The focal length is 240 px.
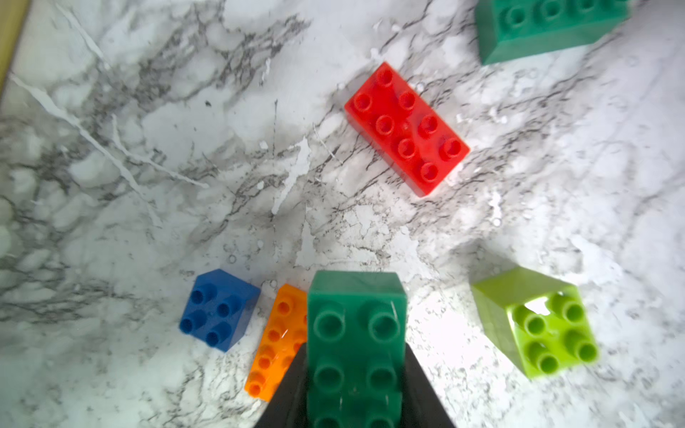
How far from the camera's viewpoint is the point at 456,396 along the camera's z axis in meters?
0.138

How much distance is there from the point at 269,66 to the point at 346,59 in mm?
45

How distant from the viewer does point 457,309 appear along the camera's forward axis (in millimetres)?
137

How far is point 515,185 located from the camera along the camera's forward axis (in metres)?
0.133

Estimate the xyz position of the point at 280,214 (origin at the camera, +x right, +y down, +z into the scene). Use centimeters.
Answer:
(-4.1, -0.2, 14.1)

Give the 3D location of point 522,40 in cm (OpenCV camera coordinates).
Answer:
(8.4, -8.1, 11.7)

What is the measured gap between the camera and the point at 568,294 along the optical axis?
3.90 inches

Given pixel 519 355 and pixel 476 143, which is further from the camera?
pixel 476 143

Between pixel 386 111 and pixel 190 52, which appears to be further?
pixel 190 52

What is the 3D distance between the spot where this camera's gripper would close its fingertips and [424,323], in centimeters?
6.1

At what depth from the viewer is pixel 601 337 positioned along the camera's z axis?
0.435 ft

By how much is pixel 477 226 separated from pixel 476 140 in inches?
1.77

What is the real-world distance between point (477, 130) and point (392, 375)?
0.406 ft

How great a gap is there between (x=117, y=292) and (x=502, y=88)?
0.255 meters

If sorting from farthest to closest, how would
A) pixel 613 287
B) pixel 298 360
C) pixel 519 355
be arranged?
pixel 613 287
pixel 519 355
pixel 298 360

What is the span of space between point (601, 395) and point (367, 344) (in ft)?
0.527

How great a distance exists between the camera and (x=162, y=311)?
14.8 cm

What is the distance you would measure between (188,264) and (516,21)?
0.214 m

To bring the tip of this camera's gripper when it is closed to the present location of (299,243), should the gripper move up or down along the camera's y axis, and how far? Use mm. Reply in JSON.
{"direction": "up", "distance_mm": 36}

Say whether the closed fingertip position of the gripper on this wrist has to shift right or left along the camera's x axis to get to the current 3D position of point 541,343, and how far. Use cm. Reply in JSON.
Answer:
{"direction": "right", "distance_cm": 8.0}

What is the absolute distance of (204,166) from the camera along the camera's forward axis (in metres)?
0.143

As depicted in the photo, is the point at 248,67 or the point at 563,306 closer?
the point at 563,306

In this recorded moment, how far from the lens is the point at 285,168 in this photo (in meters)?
0.140

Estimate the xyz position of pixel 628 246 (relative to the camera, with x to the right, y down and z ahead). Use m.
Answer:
(0.152, 0.014, 0.130)

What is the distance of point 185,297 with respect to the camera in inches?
5.80

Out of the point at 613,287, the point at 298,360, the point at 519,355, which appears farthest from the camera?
the point at 613,287

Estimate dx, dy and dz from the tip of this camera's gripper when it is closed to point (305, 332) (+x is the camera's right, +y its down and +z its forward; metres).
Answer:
(-0.025, 0.008, 0.037)
